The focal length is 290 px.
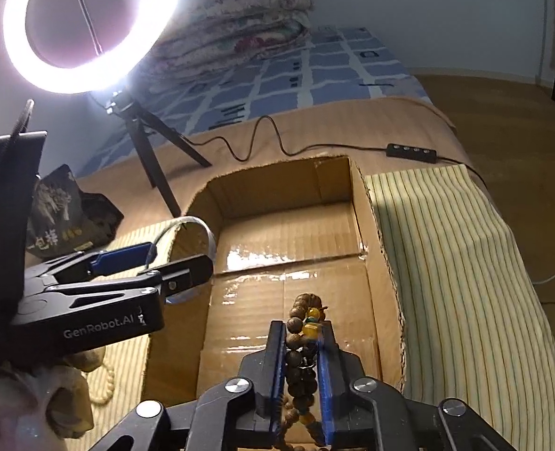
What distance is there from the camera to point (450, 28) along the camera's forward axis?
3.599 ft

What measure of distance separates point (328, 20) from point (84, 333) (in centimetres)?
161.6

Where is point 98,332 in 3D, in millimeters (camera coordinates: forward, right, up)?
(104, -80, -44)

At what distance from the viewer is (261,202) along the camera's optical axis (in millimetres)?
329

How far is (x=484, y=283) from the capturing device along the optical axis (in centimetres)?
20.9

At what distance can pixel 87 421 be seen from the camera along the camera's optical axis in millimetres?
120

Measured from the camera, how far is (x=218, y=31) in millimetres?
902

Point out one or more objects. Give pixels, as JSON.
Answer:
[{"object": "ring light", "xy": [84, 16]}, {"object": "box", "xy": [368, 224]}, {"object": "brown bead strand", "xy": [294, 356]}, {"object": "cream bead bracelet", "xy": [102, 383]}]

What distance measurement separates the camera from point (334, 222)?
0.298 meters

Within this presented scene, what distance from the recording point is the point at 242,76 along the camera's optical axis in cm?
86.8

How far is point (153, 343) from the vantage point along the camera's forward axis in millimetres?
196

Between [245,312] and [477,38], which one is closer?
[245,312]

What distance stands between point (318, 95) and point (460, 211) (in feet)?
1.435

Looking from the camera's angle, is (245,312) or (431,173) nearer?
(245,312)

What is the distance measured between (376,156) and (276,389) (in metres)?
0.362

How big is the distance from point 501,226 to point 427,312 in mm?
137

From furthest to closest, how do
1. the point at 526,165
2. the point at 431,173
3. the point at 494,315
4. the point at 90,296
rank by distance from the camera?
1. the point at 526,165
2. the point at 431,173
3. the point at 494,315
4. the point at 90,296

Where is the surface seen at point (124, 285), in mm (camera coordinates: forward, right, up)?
(126, -75, -27)
